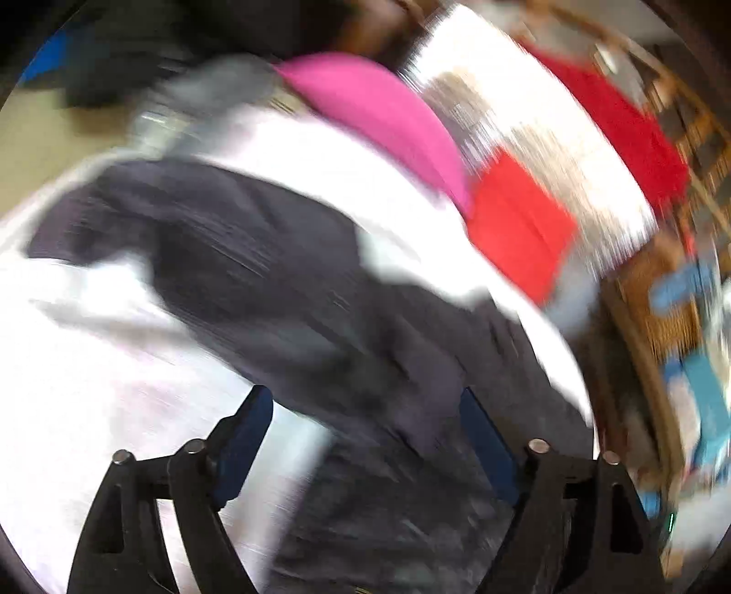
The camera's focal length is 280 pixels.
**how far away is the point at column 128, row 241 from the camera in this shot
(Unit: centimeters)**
I'd say 18.5 cm.

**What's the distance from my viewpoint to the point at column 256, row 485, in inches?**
Its depth is about 5.9 in.

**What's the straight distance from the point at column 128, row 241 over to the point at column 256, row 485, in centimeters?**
Roughly 23.7 cm.

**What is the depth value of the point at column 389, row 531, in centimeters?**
The camera is 16.2 cm from the point at column 389, row 531.

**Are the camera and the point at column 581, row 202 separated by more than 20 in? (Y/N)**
Y

